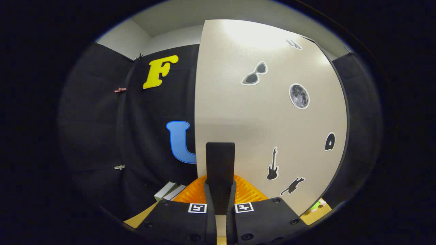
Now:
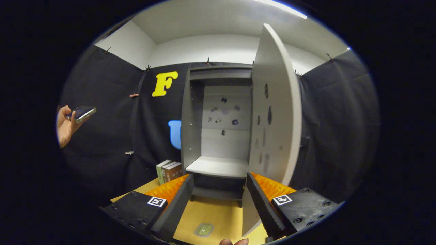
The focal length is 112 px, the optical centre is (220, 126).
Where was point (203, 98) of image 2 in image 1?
hidden
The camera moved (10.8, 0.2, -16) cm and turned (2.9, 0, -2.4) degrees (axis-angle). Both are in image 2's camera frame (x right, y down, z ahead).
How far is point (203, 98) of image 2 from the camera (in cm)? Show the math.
In image 1: hidden, so can't triangulate
Depth ~ 78.9 cm
